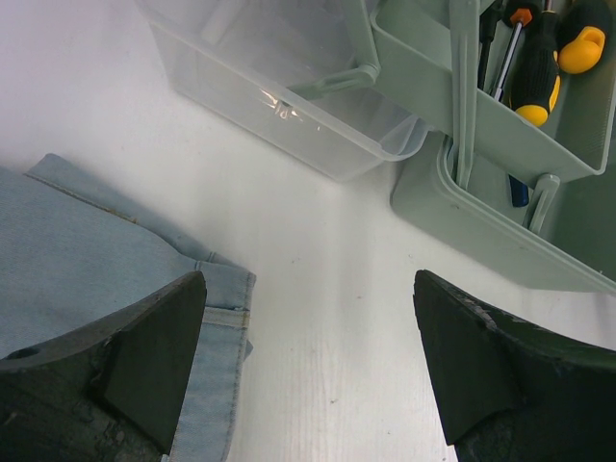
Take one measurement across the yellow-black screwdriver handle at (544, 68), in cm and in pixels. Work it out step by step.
Actual size ≈ 2.5 cm
Opposite edges: (520, 62), (559, 72)
Apparent size = √((559 - 520)² + (72 - 62)²) = 40 px
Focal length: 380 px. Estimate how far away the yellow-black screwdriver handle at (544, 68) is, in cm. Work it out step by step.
Depth = focal length · actual size / apparent size = 380 · 2.5 / 40 = 23.8 cm
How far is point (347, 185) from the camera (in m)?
0.358
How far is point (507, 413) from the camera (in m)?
0.078
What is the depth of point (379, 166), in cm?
37.1
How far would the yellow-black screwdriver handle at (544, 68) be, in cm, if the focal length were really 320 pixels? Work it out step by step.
Depth = focal length · actual size / apparent size = 320 · 2.5 / 40 = 20.0 cm
